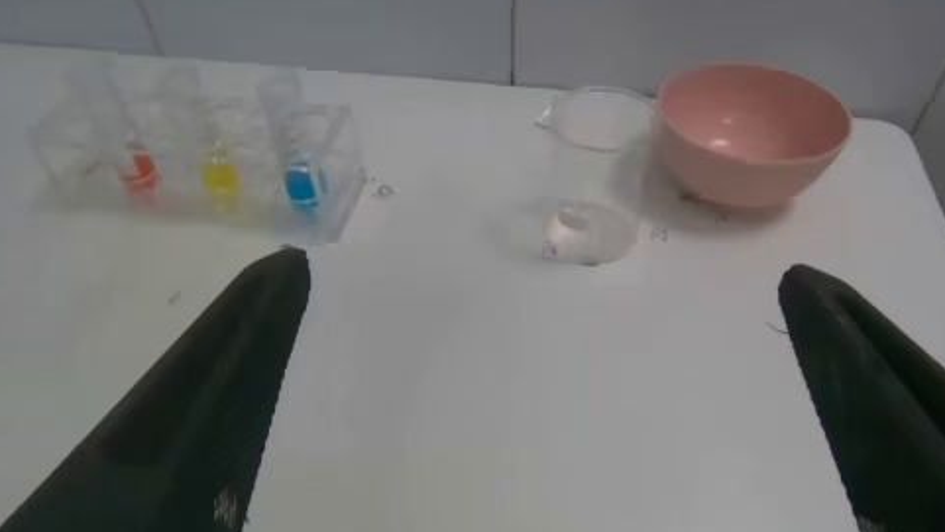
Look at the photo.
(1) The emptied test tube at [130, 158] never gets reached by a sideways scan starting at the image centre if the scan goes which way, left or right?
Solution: right
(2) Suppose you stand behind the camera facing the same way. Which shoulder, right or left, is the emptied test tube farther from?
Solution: right
